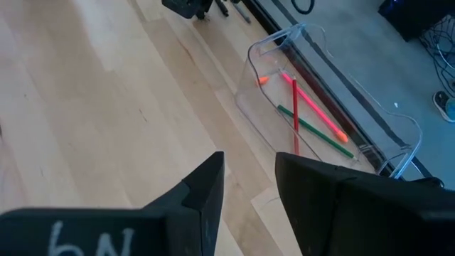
Lateral alignment with the green stick at pixel (286, 111): which direction should the gripper move?
Answer: right
After a forward step of 21 in, would the gripper's fingertips sit beyond the red stick at pixel (294, 81)? True or false?
Answer: true
In what sideways direction, relative to this photo, does the red stick at pixel (294, 81) have to be moved to line up with the gripper?
Answer: left
Does forward motion of 7 in put the gripper's fingertips on the far side of the point level with the green stick at pixel (286, 111)? True or false?
Answer: false
